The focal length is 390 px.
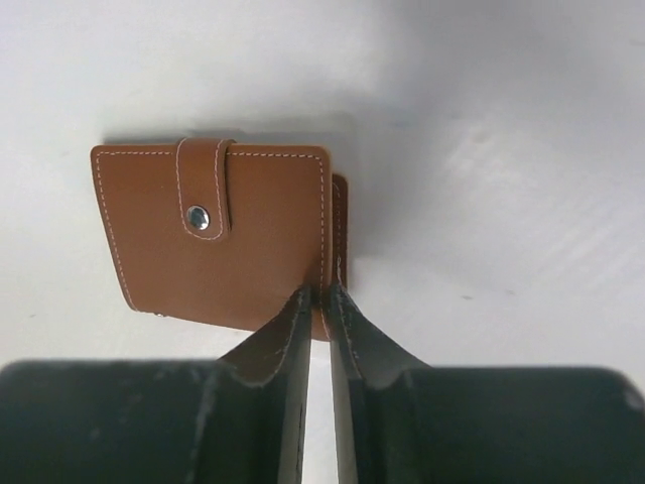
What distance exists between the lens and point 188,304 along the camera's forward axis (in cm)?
18.0

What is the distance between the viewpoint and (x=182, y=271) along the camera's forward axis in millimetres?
171

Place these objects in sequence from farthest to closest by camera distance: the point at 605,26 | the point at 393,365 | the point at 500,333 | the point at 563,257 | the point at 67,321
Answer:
the point at 67,321 > the point at 500,333 > the point at 563,257 > the point at 605,26 > the point at 393,365

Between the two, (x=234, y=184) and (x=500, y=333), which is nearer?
(x=234, y=184)

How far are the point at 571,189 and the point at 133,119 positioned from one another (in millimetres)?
181

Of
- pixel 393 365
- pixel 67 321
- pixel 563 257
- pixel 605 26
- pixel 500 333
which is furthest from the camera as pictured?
pixel 67 321

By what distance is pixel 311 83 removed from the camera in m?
0.150

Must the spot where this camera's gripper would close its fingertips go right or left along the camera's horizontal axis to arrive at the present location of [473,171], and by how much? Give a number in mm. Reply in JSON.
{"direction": "right", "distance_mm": 60}

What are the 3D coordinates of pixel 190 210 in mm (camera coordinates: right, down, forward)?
(-53, -14, 155)

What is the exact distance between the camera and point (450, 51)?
0.456ft

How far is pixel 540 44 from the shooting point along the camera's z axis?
0.441ft

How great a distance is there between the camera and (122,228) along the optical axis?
0.168 meters

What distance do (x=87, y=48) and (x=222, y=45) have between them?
0.184 feet

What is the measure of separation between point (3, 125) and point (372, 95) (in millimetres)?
163

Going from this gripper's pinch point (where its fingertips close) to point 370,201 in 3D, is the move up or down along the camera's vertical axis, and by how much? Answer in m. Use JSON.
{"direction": "up", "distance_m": 0.036}

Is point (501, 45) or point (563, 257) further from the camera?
point (563, 257)

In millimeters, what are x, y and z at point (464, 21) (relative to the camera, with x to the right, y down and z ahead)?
(47, -76, 134)

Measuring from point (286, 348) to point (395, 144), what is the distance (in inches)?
3.90

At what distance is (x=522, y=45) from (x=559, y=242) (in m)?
0.079

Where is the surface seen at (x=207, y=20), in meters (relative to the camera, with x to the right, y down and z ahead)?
(-0.044, -0.083, 0.145)

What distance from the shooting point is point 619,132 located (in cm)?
14.3

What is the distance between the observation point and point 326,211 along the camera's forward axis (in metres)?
0.148

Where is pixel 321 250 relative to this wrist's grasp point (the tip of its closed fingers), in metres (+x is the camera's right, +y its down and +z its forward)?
(0.000, -0.015, 0.004)

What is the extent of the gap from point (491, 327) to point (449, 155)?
0.086 metres

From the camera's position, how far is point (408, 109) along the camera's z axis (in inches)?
5.87

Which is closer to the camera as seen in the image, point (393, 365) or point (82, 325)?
point (393, 365)

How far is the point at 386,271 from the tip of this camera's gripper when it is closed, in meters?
0.044
